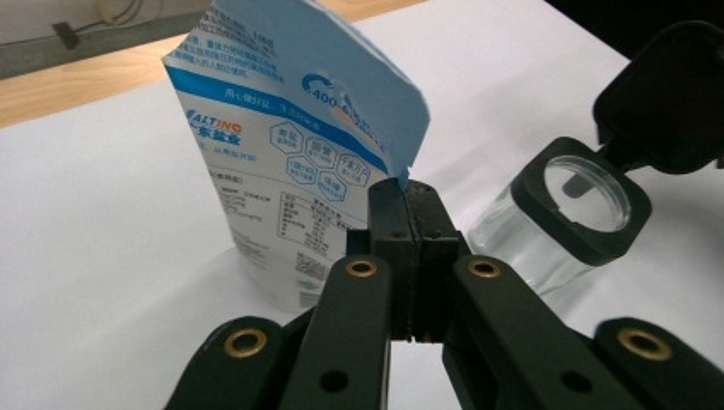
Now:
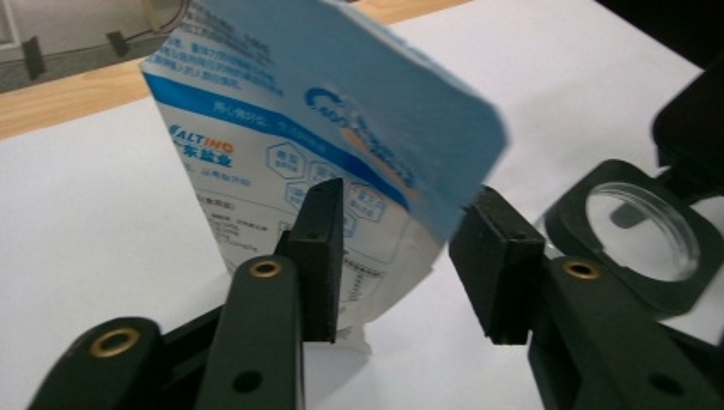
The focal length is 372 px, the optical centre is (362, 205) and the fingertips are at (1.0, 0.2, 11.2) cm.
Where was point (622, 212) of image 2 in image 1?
[572, 183]
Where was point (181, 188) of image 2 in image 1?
[179, 172]
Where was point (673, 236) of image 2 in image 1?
[611, 198]
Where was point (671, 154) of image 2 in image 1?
[609, 132]
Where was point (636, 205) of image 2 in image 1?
[581, 175]
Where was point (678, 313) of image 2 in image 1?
[618, 255]
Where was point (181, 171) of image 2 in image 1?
[192, 152]
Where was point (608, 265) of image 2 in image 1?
[562, 221]
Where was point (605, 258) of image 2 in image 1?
[560, 216]
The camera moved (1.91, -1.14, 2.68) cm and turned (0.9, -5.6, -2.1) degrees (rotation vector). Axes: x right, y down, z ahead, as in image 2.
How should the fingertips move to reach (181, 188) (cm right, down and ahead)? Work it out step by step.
Match in image 1: (179, 172)
Lens distortion: small
Corrected for the turn = (179, 172) rotated by (-0.9, 5.6, 2.1) degrees = (224, 173)
Shift in x = 224 - 181 = 43 px
Pixels from centre = 224 - 362 = -138 px
Depth = (focal length * move right - pixels from centre * move ahead) / shift = (372 * 1.91 - (-138) * 2.68) / 43 = (710.52 - (-369.84)) / 43 = 1080.36 / 43 = 25.1 cm
Right of the camera = (x - centre x) * depth / focal length = (181 - 362) * 25.1 / 372 = -12.2 cm
Down from the camera = (y - centre y) * depth / focal length = (188 - 205) * 25.1 / 372 = -1.1 cm
From the fingertips = (right, down, depth) - fingertips = (-12.2, -1.1, 25.1) - (1.0, 0.2, 11.2) = (-13.2, -1.3, 13.9) cm
Between the fingers? no
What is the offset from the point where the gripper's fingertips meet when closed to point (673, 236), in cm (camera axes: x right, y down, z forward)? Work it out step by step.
Match in image 1: (611, 198)
Lens distortion: small
Corrected for the turn = (611, 198) rotated by (-0.9, 5.6, 2.1) degrees = (668, 214)
Shift in y = 214 - 236 = -22 px
Pixels from centre = 214 - 205 = 9 px
Depth = (focal length * move down - pixels from centre * move ahead) / shift = (372 * (-1.14) - 9 * 2.68) / (-22) = (-424.08 - 24.12) / (-22) = -448.2 / (-22) = 20.4 cm
Right of the camera ~ 17.3 cm
Down from the camera ~ 1.7 cm
From the fingertips = (right, down, depth) - fingertips = (17.3, 1.7, 20.4) - (1.0, 0.2, 11.2) = (16.3, 1.5, 9.2) cm
Between the fingers? no
